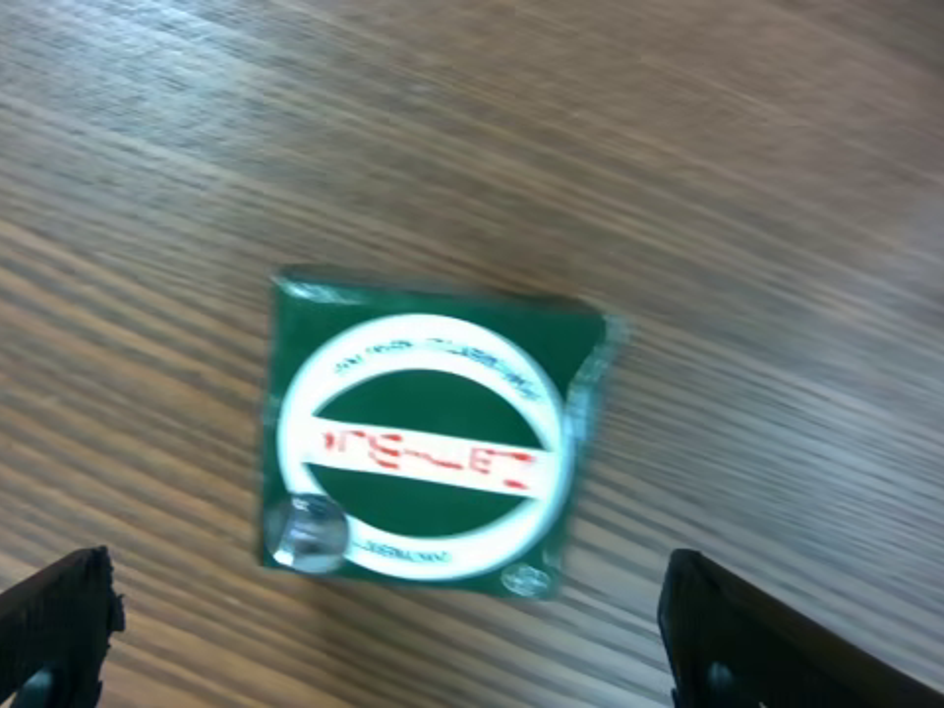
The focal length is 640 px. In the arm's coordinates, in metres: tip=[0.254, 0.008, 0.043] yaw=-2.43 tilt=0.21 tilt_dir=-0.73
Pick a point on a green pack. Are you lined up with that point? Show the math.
Green pack: at (431, 413)
Going straight down, the gripper lands at: (393, 466)
Error right in the picture ≈ 0.008 m
Error up in the picture ≈ 0.012 m
Picture right, in the arm's axes = (cos(yaw), sin(yaw)) = (cos(-2.43), sin(-2.43)) = (-0.757, -0.653)
Picture up, in the arm's axes = (-sin(yaw), cos(yaw)) = (0.653, -0.757)
Move = error right × picture right + error up × picture up = 0.008 × (-0.757, -0.653) + 0.012 × (0.653, -0.757) = (0.002, -0.014) m
Goal = tip + move = (0.254, 0.008) + (0.002, -0.014) = (0.256, -0.006) m
Length of the move = √(0.002² + (-0.014)²) = 0.014 m
Lined up (within 0.02 m)? 0.014 < 0.02, so yes
